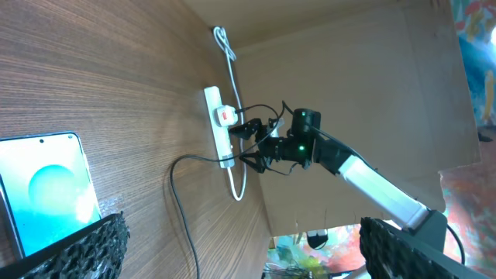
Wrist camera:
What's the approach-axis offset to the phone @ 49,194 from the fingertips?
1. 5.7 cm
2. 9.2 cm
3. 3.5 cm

2

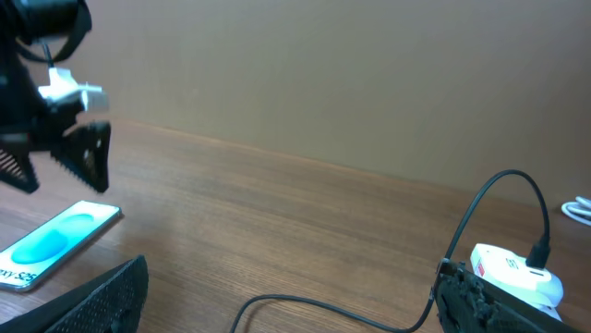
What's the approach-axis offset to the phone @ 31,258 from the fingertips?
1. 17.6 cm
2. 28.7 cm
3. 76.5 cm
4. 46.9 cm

1

